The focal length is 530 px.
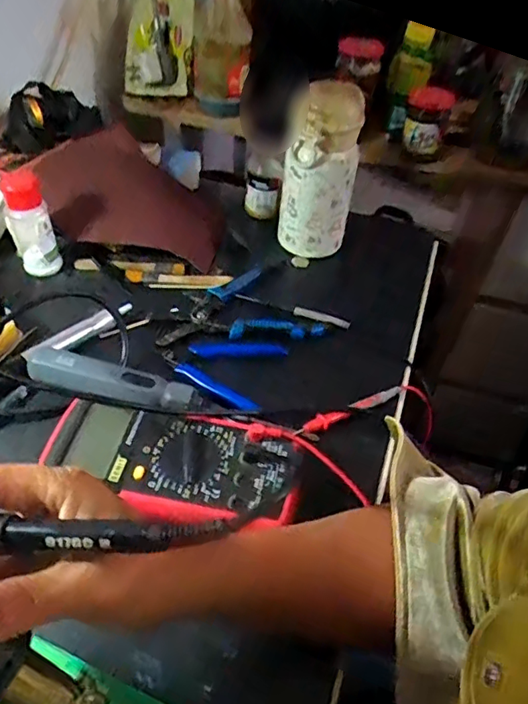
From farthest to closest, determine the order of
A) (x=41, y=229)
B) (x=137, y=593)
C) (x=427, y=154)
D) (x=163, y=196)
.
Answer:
1. (x=427, y=154)
2. (x=163, y=196)
3. (x=41, y=229)
4. (x=137, y=593)

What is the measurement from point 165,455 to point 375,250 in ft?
1.265

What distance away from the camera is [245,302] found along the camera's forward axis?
0.558m

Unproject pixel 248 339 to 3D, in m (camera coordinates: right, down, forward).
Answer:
(-0.015, -0.012, 0.521)

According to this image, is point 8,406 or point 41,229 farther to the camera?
point 41,229

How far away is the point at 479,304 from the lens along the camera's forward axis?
1.002 meters

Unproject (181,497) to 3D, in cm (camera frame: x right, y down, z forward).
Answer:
(-5.8, 10.2, 37.5)

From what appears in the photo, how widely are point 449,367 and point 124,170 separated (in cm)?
80.6

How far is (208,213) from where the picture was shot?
0.689m

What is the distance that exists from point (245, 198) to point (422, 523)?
0.488 meters

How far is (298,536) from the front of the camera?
0.316 m

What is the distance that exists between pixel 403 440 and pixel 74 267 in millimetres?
410

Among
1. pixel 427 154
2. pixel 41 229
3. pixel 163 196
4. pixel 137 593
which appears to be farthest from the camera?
pixel 427 154

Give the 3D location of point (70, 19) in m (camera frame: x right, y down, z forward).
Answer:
(-0.286, -0.490, 0.787)

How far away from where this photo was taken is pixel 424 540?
1.060 ft

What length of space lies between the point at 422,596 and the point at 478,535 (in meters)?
0.050

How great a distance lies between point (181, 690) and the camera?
12.81 inches

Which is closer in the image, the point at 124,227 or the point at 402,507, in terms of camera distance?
the point at 402,507

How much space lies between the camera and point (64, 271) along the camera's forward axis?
588 mm

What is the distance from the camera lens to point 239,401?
0.465 metres

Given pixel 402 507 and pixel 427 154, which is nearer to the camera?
pixel 402 507

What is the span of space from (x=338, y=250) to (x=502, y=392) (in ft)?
2.415

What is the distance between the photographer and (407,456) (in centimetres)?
36.2
